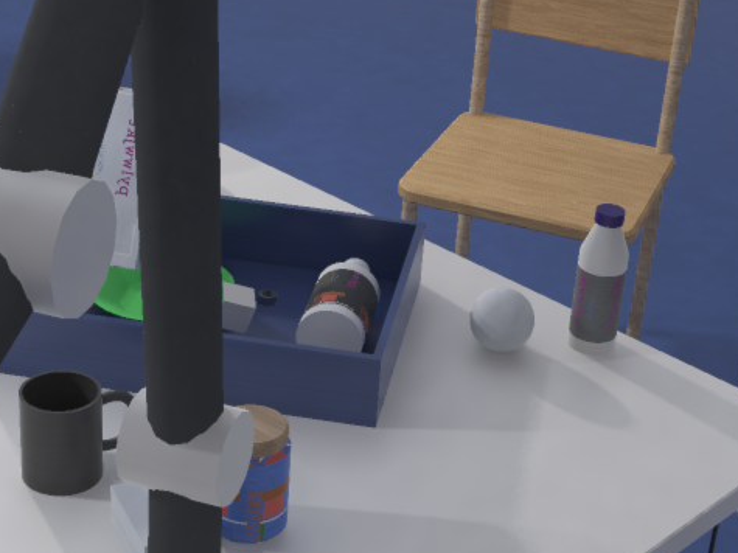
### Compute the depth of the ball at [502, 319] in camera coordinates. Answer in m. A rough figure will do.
1.7 m.

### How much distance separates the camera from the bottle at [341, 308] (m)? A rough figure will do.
1.7 m.

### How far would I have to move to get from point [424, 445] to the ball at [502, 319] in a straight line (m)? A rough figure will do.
0.2 m.

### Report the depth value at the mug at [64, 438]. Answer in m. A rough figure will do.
1.4 m.

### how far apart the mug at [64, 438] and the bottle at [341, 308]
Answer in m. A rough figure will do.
0.3 m.

